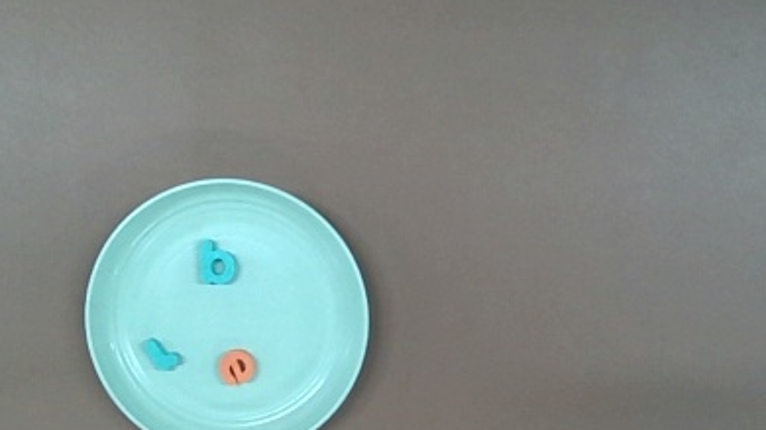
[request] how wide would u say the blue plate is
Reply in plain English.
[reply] The width of the blue plate is 198 millimetres.
